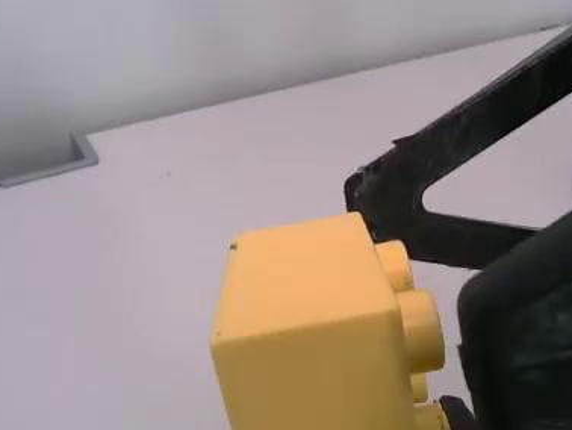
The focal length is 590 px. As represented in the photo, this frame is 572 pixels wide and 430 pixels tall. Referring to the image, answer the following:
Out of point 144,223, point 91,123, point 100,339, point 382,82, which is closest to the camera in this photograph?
point 100,339

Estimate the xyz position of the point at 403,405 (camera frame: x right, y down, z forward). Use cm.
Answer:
(1.2, 2.0, 6.0)

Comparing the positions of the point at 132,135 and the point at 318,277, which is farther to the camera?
the point at 132,135

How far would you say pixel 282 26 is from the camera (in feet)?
1.548

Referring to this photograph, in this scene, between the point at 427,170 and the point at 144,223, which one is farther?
the point at 144,223

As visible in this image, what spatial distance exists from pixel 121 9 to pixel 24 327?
0.686 feet

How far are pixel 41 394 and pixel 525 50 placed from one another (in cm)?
55.3

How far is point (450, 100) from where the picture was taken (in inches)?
20.10

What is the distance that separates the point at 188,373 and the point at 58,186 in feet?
0.507

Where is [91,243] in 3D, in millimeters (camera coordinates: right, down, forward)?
(-110, 16, 351)

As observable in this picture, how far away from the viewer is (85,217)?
0.364m

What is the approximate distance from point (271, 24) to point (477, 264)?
383 millimetres

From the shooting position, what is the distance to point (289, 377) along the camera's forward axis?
0.059m

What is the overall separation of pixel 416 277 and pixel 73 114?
10.27 inches

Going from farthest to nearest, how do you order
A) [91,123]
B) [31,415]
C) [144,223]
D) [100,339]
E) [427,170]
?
[91,123]
[144,223]
[100,339]
[31,415]
[427,170]

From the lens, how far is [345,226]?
0.264 ft

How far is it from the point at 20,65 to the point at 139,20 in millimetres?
80

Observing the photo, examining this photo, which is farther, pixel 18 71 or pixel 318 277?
pixel 18 71

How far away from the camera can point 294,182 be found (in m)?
0.409

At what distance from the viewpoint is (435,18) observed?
56.1 cm

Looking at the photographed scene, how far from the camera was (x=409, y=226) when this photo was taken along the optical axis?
11.7 centimetres

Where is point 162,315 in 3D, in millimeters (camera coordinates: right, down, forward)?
(-64, 53, 320)

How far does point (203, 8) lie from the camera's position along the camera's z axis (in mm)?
425
